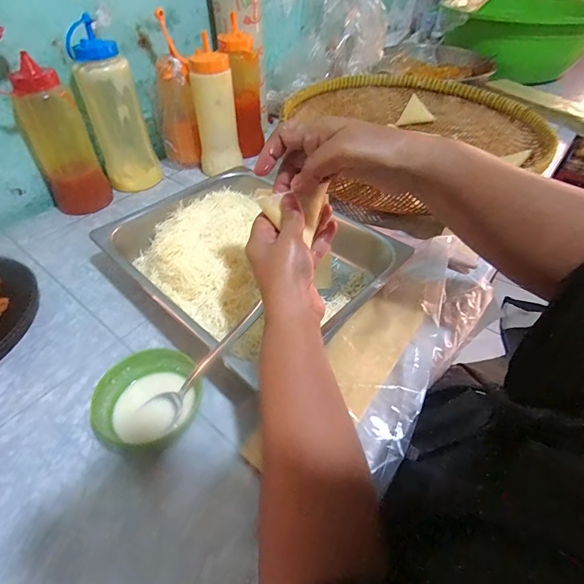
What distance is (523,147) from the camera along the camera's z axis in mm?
640

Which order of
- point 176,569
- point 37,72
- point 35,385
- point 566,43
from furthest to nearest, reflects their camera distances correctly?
1. point 566,43
2. point 37,72
3. point 35,385
4. point 176,569

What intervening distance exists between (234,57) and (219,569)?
2.271ft

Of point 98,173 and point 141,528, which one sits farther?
point 98,173

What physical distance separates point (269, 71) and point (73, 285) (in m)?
0.681

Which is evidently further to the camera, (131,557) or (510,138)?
(510,138)

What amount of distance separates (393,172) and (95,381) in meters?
0.350

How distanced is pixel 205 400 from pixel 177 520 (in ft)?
0.348

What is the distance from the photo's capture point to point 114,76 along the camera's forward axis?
533mm

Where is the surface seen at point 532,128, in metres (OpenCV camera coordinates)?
(0.404, -0.277, 0.634)

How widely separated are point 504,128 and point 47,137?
76.5cm

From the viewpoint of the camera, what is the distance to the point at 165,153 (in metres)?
0.699

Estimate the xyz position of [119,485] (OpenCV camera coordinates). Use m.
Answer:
(-0.145, 0.162, 0.315)

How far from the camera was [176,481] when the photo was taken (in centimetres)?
31.8

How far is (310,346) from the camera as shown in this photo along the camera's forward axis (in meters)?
0.293

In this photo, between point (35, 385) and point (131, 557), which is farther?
point (35, 385)

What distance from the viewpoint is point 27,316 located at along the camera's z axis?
1.456ft

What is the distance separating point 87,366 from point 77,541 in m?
0.164

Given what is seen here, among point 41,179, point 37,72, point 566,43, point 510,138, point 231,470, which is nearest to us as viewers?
point 231,470

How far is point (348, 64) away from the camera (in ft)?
2.541

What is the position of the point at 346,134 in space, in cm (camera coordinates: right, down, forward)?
(4.0, -11.6, 27.3)

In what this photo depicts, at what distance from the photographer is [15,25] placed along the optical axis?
0.474 m

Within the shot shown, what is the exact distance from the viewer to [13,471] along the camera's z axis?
323mm
